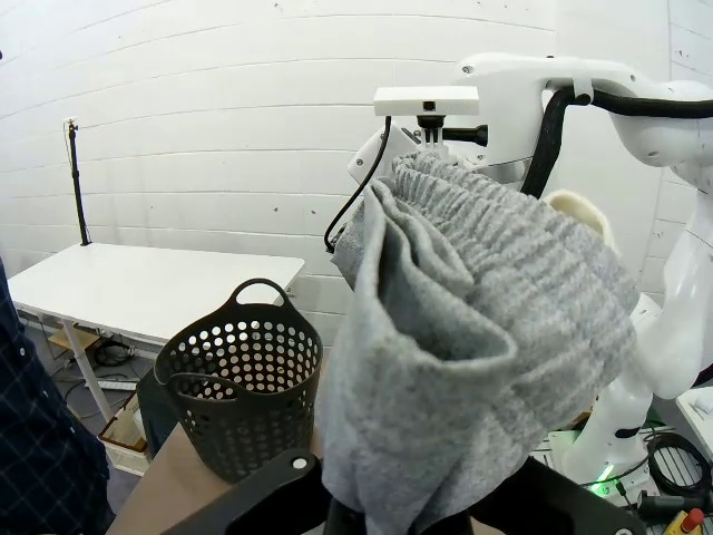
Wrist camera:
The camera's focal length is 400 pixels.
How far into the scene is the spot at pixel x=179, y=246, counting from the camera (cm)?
Maybe 179.9 centimeters.
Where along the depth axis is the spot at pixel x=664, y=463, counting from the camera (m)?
About 0.657 meters.
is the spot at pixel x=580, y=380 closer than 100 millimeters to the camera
Yep
